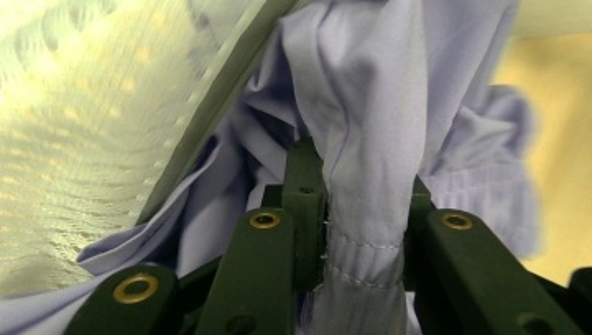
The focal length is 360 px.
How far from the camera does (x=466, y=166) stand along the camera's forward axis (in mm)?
139

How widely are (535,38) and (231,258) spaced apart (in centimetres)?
25.2

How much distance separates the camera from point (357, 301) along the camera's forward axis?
72 mm

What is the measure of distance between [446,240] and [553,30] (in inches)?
9.10

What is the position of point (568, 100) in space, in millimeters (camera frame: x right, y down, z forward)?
(174, -43, 217)

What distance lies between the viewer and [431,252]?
6.8 cm

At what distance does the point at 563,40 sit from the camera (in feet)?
0.741

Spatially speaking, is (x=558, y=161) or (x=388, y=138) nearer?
(x=388, y=138)

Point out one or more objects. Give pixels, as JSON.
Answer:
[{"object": "crumpled lilac cotton garment", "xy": [370, 119]}]

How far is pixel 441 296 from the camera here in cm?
6.5

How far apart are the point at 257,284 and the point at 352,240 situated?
0.072 ft

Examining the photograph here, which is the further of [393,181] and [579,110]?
[579,110]

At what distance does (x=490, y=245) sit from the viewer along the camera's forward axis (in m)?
0.065

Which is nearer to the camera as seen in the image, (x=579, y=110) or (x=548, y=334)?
(x=548, y=334)

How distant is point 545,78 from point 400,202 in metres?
0.213

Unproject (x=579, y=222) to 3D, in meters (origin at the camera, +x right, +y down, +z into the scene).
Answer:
(0.166, 0.032, 0.198)

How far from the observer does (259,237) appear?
71 mm

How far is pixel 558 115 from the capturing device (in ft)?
0.700
